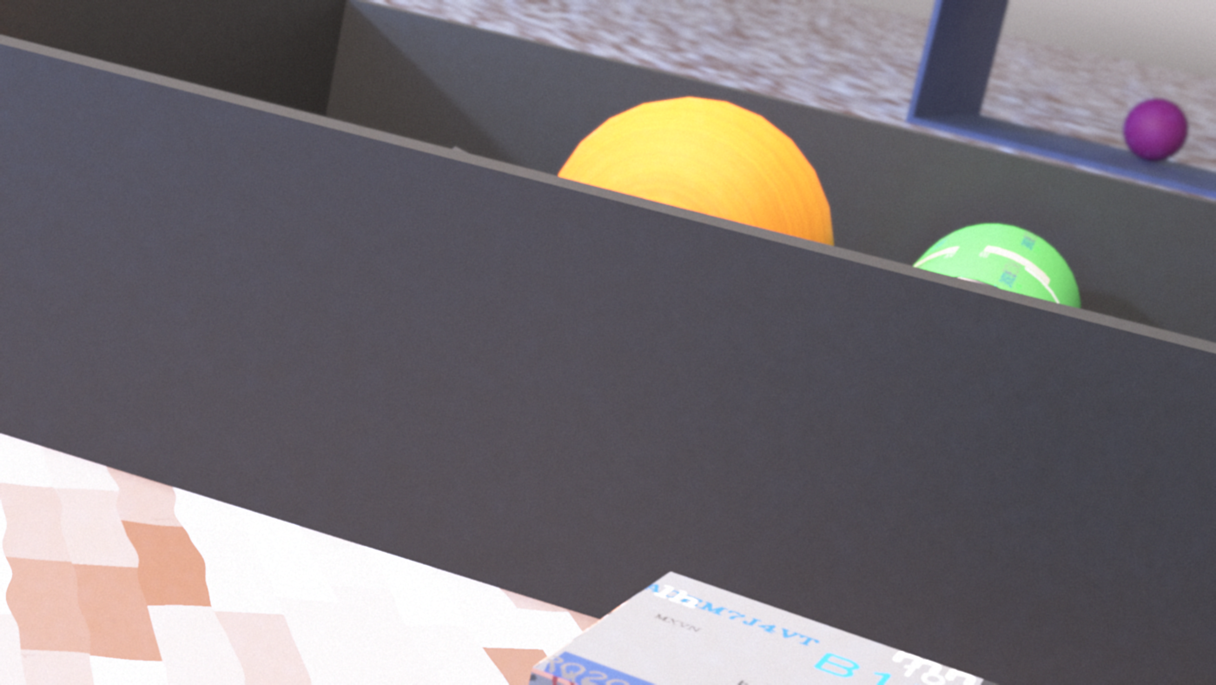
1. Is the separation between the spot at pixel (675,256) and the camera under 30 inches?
yep
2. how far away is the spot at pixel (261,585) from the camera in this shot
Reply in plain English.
I'd say 12.7 inches.
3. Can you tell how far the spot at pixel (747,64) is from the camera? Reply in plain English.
Roughly 74.4 inches from the viewpoint.
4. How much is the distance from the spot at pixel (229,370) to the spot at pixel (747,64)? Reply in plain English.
About 62.0 inches.
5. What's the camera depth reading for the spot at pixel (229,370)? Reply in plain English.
Around 13.9 inches.
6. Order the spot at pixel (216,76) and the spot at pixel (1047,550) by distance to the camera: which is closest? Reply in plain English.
the spot at pixel (1047,550)
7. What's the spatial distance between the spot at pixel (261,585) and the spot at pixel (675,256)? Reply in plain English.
approx 3.6 inches
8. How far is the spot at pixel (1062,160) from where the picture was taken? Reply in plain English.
Looks like 61.0 inches.
